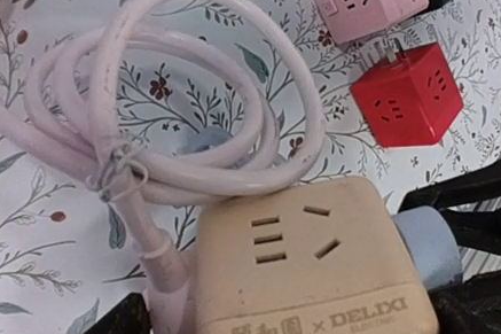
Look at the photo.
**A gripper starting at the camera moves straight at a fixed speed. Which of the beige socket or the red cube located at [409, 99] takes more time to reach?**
the red cube

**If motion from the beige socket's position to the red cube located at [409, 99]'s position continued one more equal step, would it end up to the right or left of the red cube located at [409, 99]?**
right

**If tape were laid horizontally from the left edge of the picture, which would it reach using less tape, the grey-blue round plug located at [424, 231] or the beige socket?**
the beige socket

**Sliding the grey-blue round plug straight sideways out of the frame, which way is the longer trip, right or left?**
left

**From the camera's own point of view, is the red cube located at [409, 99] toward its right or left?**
right

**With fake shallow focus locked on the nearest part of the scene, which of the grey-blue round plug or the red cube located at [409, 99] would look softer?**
the red cube

